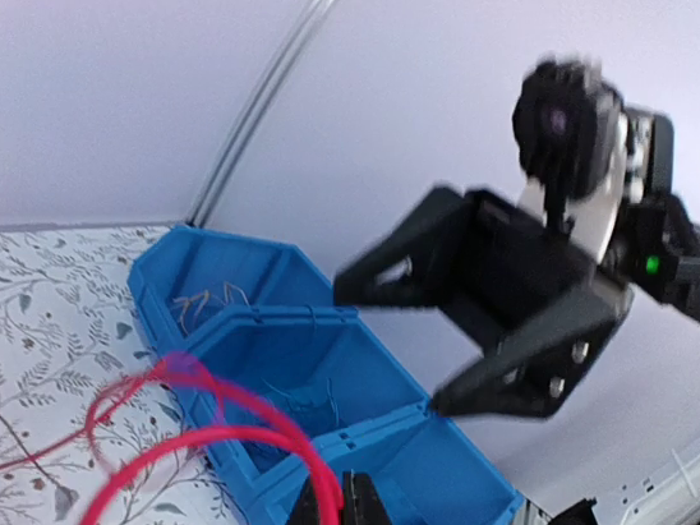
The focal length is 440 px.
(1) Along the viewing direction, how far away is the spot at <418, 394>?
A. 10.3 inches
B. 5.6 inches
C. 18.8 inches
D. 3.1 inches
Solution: C. 18.8 inches
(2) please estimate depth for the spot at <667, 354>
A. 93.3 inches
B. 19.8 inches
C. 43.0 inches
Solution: B. 19.8 inches
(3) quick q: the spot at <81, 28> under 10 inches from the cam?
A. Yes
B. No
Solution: B. No
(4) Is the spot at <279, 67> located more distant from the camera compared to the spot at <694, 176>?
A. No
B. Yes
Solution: B. Yes
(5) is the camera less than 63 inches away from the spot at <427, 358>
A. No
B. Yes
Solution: B. Yes
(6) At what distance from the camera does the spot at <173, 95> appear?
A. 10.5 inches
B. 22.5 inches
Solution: B. 22.5 inches
